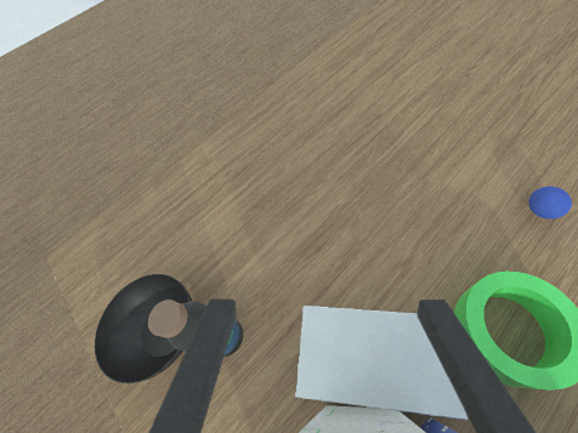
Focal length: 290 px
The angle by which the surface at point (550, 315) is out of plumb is 0 degrees.
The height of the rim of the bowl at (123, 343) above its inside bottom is 4.8 cm.
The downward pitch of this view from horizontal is 60 degrees.
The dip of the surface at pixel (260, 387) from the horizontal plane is 0 degrees.
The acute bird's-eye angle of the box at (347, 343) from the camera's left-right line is 7 degrees.
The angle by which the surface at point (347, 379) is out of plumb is 90 degrees.
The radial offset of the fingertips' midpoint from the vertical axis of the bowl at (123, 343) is 24.2 cm.
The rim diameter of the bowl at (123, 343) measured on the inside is 12.1 cm.
